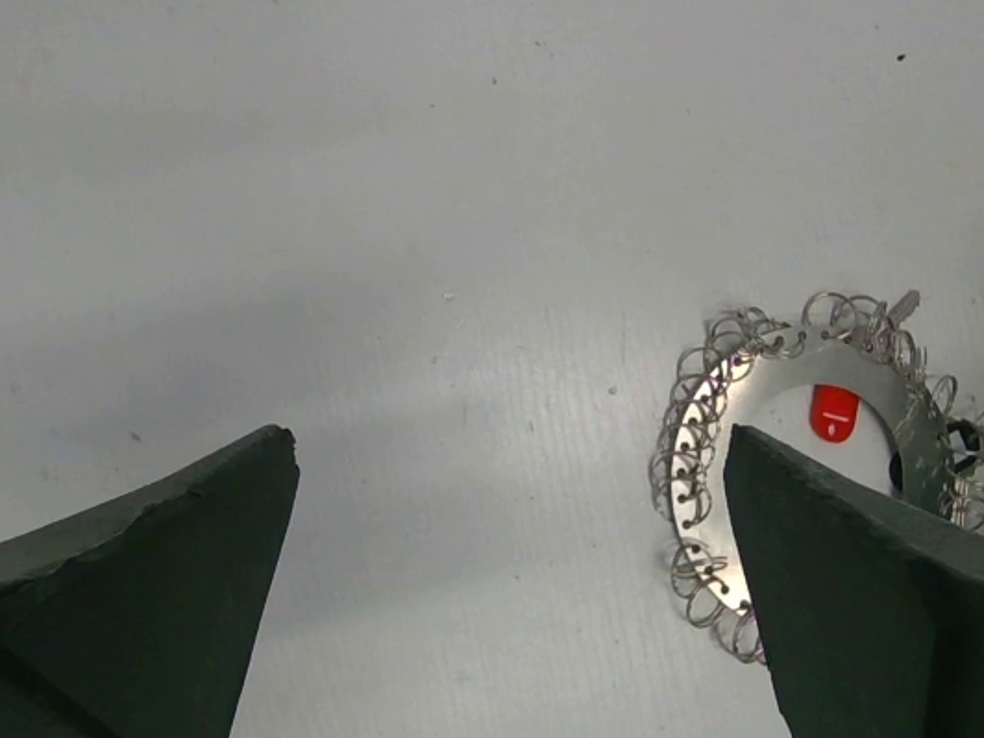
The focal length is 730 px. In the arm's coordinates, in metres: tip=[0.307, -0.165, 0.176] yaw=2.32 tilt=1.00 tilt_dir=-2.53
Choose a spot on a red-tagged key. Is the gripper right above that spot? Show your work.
Red-tagged key: pixel (836, 407)
Going straight down, the gripper lands at: (436, 434)
Offset right in the image ≈ 0.184 m
Offset up in the image ≈ 0.013 m
Image right, in the arm's axes = (cos(yaw), sin(yaw)) = (cos(2.32), sin(2.32)) = (-0.681, 0.732)
Image up, in the arm's axes = (-sin(yaw), cos(yaw)) = (-0.732, -0.681)
Move = offset right * image right + offset up * image up = 0.184 * (-0.681, 0.732) + 0.013 * (-0.732, -0.681) = (-0.135, 0.126) m
Target = tip + move = (0.307, -0.165) + (-0.135, 0.126) = (0.172, -0.039) m
Length of the move = sqrt((-0.135)^2 + 0.126^2) = 0.185 m
Lined up (within 0.02 m)? 0.185 >= 0.02, so no
